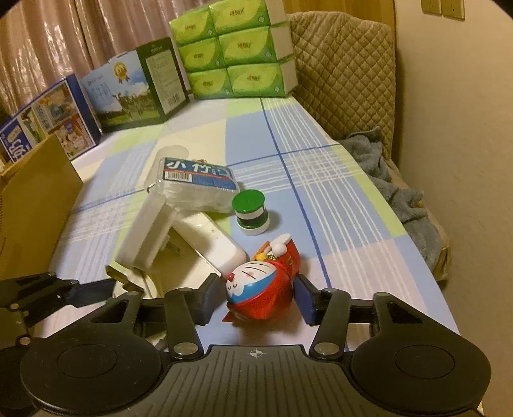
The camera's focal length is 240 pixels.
Operator: Let me know whether the small green-lidded jar at pixel [252, 215] exceeds 1.5 in in width. Return a boolean.
Robot: false
Operator: What would a ruler say the small green-lidded jar at pixel [252, 215] is, lengthwise?
Robot: 1.7 in
Operator: Guess how far the grey cloth at pixel [364, 147] is from the lens.
Robot: 26.2 in
Operator: checking depth order, the small green-lidded jar at pixel [252, 215] or the box at pixel [139, 89] nearer the camera?
Robot: the small green-lidded jar
